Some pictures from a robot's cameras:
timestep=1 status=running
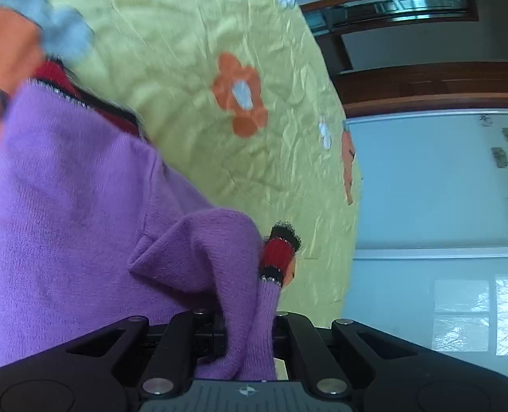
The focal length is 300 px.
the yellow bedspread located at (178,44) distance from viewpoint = 23 centimeters
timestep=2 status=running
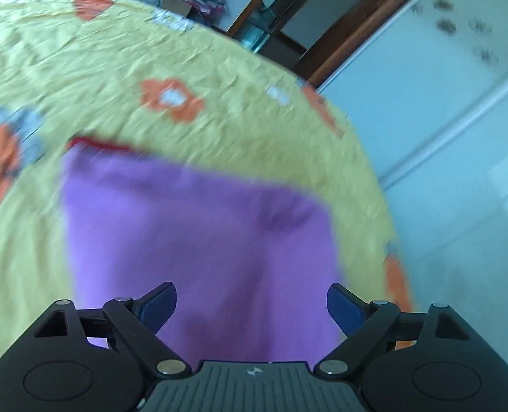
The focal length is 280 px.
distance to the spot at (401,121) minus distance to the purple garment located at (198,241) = 66 centimeters
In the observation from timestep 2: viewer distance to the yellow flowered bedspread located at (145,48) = 37 centimeters
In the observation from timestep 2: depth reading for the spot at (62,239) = 17 centimeters
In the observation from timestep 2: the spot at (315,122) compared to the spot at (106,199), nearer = the spot at (106,199)
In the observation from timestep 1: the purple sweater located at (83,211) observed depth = 14 centimeters
